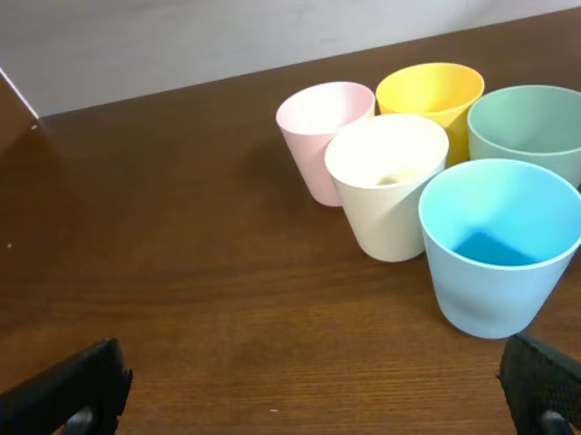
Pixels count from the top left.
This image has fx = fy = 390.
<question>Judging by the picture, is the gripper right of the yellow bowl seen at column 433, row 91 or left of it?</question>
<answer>left</answer>
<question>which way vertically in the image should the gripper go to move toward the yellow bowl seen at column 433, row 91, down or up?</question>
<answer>up</answer>
